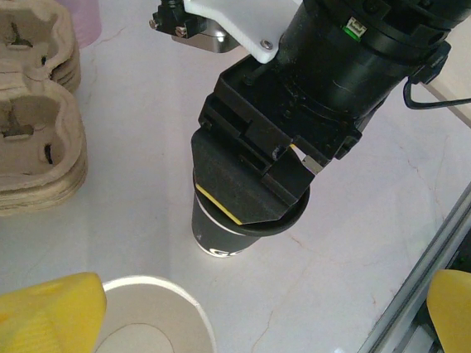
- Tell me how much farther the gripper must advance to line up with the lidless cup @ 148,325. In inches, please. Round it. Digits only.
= 4
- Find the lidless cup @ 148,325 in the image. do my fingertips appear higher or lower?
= higher
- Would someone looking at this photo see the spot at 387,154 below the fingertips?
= no
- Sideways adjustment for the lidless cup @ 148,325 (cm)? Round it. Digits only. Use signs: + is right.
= -9
